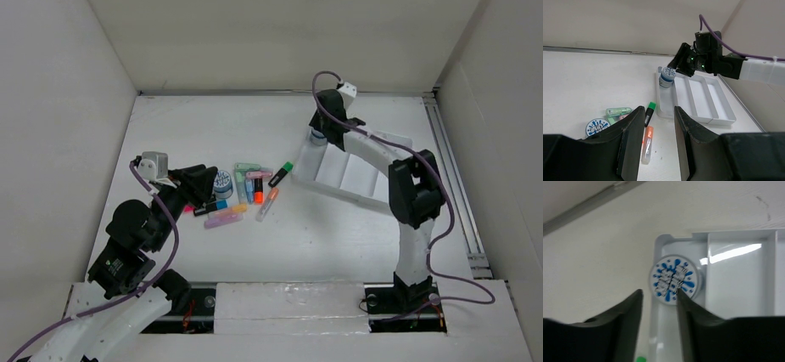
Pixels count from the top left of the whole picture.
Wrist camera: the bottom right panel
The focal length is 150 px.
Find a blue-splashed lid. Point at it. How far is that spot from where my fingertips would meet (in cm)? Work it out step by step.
Where the fingertips would meet: pixel (659, 291), depth: about 14.9 cm
Blue-splashed lid: pixel (673, 278), depth: about 17.8 cm
Forward = object depth - fingertip depth = 17.8 - 14.9 = 2.9 cm
Right of the fingertips: about 1.6 cm
Down from the fingertips: about -1.2 cm
Straight-line distance = sqrt(forward^2 + right^2 + down^2) = sqrt(2.9^2 + 1.6^2 + (-1.2)^2) = 3.5 cm
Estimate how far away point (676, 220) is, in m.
0.26
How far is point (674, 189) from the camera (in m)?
0.27
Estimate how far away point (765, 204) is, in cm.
22.2
